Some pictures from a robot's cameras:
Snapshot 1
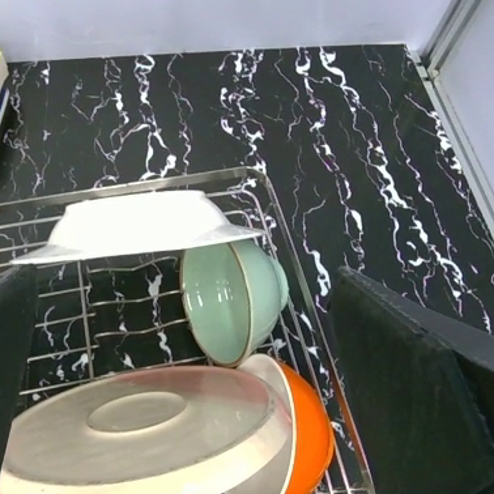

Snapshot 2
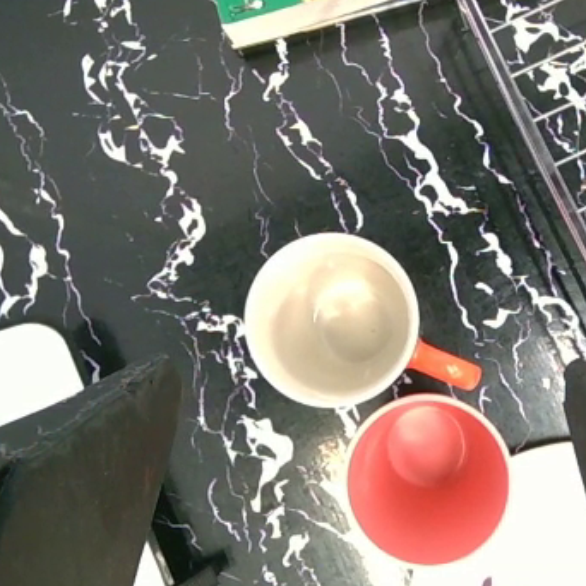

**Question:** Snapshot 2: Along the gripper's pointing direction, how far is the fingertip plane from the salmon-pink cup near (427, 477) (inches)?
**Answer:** About 3.5 inches.

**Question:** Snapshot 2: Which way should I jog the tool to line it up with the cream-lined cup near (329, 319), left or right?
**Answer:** Should be left.

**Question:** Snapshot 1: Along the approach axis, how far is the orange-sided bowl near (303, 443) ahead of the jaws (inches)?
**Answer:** 0.8 inches.

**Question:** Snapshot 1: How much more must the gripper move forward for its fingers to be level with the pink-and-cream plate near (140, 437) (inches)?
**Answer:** Something like 0.7 inches.

